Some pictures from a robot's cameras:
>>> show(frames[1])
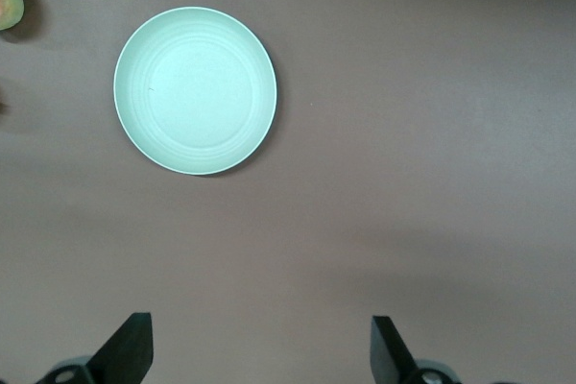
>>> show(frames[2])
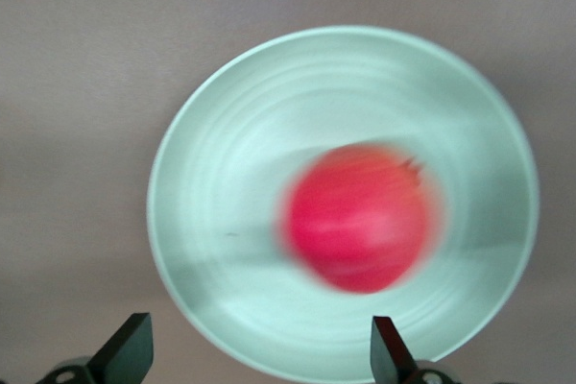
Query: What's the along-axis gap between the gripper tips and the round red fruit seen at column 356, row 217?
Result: Around 6.4 cm forward.
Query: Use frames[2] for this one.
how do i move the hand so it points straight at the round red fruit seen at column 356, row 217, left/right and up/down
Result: Slide 5.2 cm right and 3.5 cm up.
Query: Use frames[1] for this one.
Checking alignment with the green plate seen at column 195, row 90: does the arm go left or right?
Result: Pretty sure it's left.
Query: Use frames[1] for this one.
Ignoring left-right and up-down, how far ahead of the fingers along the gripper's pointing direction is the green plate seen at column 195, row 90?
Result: 39.3 cm.
